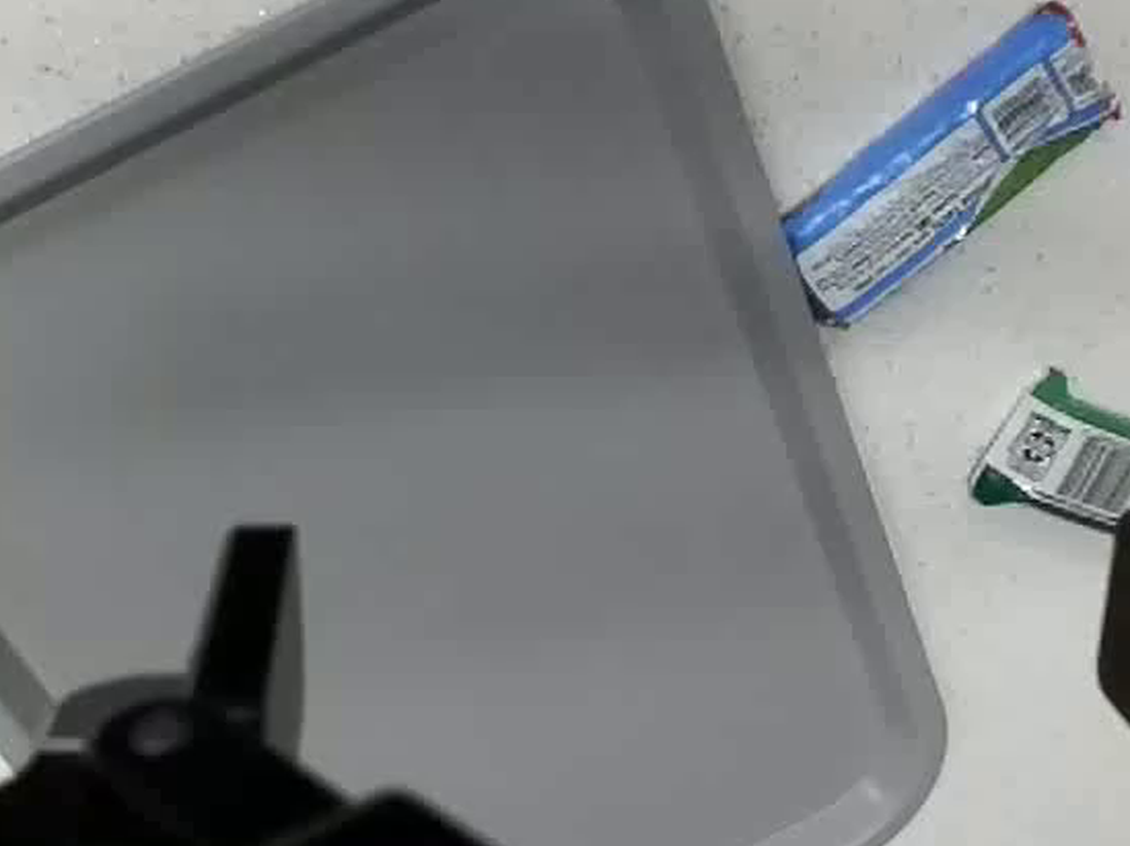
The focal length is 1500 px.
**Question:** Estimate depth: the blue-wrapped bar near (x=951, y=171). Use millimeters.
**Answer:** Roughly 485 millimeters.

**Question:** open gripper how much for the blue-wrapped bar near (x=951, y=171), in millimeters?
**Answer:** Roughly 45 millimeters.

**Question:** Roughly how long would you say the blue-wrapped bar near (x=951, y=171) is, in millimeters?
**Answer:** Roughly 116 millimeters.

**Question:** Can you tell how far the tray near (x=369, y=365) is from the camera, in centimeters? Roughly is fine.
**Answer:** Roughly 48 centimeters.

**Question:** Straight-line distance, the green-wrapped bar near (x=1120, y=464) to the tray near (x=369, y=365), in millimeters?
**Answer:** Roughly 285 millimeters.

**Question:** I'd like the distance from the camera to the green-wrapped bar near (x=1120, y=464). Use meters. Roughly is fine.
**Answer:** Roughly 0.55 meters.

